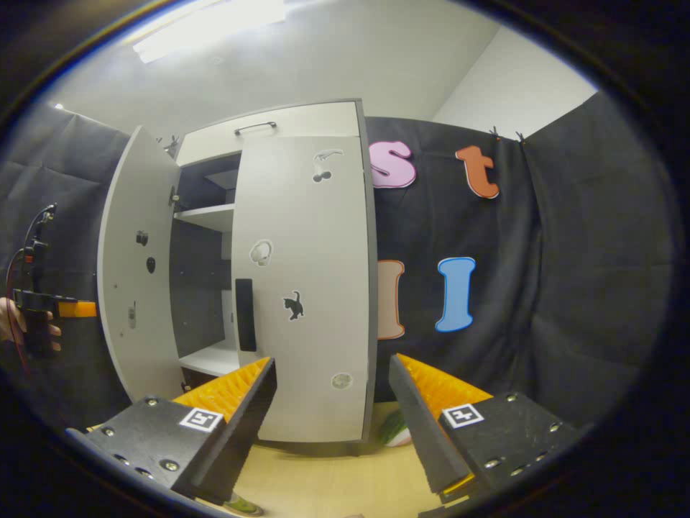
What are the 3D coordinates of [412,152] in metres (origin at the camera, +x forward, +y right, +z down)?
(0.795, 0.275, -0.478)

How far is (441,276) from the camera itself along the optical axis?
0.78m

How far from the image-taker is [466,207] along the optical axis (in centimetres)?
77.5

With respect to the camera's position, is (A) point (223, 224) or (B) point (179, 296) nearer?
(B) point (179, 296)

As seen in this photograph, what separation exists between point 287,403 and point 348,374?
162 millimetres

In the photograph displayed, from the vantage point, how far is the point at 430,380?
0.11m

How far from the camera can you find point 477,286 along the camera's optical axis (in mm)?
769

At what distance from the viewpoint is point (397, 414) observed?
1.932 feet

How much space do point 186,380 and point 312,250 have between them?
1.846 feet

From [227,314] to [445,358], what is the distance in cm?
86.4

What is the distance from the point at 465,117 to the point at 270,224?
1.92 metres

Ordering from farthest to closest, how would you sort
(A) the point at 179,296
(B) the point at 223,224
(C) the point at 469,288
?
1. (C) the point at 469,288
2. (B) the point at 223,224
3. (A) the point at 179,296

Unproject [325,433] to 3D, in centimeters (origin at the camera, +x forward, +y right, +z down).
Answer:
(38.2, -3.6, 45.2)

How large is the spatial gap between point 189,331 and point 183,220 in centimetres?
36.3

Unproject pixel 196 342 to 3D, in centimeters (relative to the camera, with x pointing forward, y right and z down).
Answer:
(55.2, -44.9, 28.7)

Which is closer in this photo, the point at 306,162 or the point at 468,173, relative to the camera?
the point at 306,162

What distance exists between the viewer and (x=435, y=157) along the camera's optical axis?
0.79 metres

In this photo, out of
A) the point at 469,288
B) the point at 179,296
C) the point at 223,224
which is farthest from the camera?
the point at 469,288

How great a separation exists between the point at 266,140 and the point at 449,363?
1.05m

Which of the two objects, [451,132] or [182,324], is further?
[451,132]

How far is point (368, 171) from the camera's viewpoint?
43.5cm

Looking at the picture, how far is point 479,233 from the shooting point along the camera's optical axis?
2.526 ft

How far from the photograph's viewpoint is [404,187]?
2.595 ft
